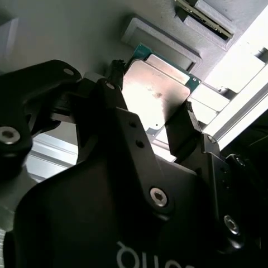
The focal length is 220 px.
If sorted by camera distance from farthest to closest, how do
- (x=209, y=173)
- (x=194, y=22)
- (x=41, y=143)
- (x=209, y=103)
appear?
(x=41, y=143) > (x=209, y=103) > (x=194, y=22) > (x=209, y=173)

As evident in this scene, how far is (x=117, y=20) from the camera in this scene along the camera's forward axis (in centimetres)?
15.0

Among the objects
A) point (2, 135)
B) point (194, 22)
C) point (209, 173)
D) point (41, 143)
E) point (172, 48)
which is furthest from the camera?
point (41, 143)

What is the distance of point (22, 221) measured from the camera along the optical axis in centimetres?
5.6

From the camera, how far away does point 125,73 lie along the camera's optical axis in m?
0.135

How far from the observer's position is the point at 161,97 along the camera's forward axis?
0.478ft

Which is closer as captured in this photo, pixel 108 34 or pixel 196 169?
pixel 196 169

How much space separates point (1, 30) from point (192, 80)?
12.6 cm

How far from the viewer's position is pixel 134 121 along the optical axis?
3.66 inches

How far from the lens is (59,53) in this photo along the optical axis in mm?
164

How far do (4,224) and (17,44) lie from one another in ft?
0.470

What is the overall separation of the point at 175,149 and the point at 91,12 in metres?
0.107

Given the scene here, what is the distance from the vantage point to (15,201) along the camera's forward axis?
0.062 metres

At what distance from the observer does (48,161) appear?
0.251m

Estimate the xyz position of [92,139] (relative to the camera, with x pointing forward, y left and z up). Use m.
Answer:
(0.099, 0.019, -0.002)

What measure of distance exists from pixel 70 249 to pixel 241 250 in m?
0.059

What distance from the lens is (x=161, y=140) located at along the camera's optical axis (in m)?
0.231

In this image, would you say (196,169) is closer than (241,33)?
Yes

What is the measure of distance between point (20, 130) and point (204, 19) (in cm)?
11.6

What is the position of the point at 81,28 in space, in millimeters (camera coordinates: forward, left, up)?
(153, 36, 74)

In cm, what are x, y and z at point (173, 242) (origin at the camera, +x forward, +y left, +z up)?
(6.6, -1.2, -3.3)

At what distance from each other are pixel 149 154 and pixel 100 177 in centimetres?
2.0

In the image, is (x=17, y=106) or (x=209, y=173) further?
(x=209, y=173)
